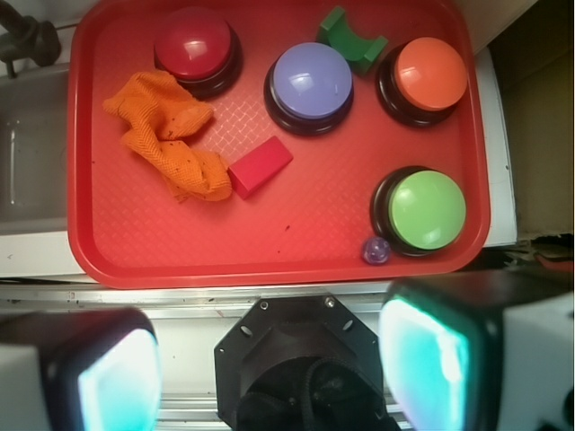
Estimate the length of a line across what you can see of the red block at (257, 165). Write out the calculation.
Physical size ≈ 3.1 cm
Edge pixels: (248, 153), (269, 180)
Size in pixels = √((269 − 248)² + (180 − 153)²) = 34 px
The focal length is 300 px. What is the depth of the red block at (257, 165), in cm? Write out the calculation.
Distance = focal length × physical size / size in pixels = 300 × 3.1 / 34 = 27.4 cm
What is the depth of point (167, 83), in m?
0.258
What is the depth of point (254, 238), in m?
0.285
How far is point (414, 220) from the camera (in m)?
0.258
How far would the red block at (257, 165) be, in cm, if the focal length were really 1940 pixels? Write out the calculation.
Distance = focal length × physical size / size in pixels = 1940 × 3.1 / 34 = 176.9 cm
